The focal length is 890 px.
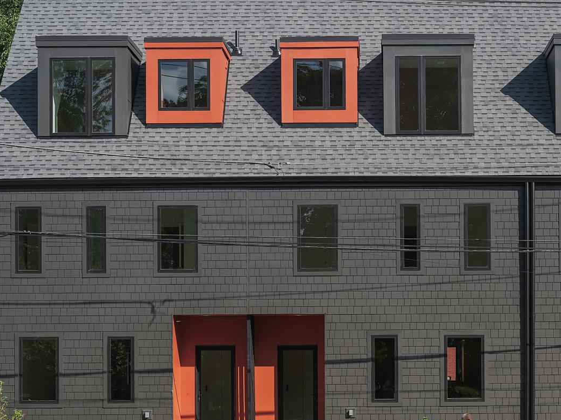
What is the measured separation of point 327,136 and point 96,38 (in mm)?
6150

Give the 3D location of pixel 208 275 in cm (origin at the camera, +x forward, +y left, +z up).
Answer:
(2176, 172, -158)

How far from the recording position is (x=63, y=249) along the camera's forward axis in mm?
22091

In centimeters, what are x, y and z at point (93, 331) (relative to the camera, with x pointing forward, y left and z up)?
(2188, 442, -291)

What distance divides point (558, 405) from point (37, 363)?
1247 centimetres

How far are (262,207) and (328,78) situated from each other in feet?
12.2

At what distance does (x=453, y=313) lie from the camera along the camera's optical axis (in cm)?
2112

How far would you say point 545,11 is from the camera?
23.9 metres

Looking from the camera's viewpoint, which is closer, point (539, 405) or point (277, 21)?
point (539, 405)

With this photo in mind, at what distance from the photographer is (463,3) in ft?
79.6

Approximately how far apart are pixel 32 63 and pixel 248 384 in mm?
10105

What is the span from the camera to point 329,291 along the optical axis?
21.5 meters

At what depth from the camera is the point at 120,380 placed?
21819 mm

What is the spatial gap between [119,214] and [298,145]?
4.64 m

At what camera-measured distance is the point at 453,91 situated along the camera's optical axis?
2204 cm

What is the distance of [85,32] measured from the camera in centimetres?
2431

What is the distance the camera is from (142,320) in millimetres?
21817

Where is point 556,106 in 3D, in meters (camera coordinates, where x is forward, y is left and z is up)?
(21.54, -6.89, 2.60)

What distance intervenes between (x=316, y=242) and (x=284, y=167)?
1990 mm
